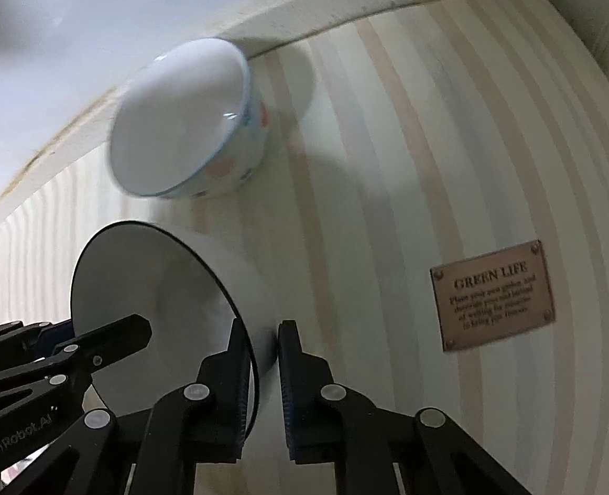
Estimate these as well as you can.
Pixel (351, 114) vs pixel (485, 375), which is nearer the lens?
Answer: Pixel (485, 375).
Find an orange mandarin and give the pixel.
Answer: Orange mandarin not found.
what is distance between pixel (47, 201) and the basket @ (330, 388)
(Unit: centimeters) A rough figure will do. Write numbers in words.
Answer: No basket visible.
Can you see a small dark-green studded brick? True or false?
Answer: False.
The brown label is how far from the camera (centimeters)? A rough figure will do. Write numbers in words.
Answer: Sixteen centimetres.
